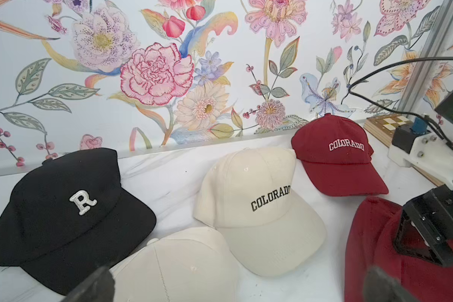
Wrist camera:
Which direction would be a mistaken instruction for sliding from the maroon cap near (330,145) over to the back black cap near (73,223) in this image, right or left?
Right.
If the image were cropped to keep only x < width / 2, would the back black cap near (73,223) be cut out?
No.
